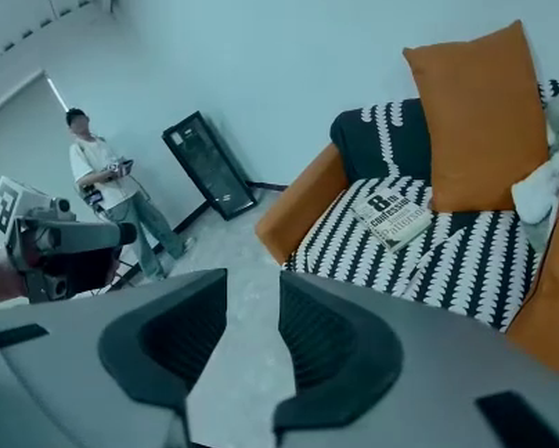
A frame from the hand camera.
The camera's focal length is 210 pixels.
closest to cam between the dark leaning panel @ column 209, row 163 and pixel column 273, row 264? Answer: pixel column 273, row 264
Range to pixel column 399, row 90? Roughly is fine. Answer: 27 in
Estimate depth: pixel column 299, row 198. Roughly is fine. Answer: 34 in
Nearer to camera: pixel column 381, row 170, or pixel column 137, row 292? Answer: pixel column 137, row 292
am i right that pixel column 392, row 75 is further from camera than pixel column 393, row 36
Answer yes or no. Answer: yes
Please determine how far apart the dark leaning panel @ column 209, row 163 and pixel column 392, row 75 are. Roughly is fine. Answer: 66 in
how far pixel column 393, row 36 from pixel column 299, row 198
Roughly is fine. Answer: 30 in
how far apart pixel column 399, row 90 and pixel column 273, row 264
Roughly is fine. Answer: 49 in
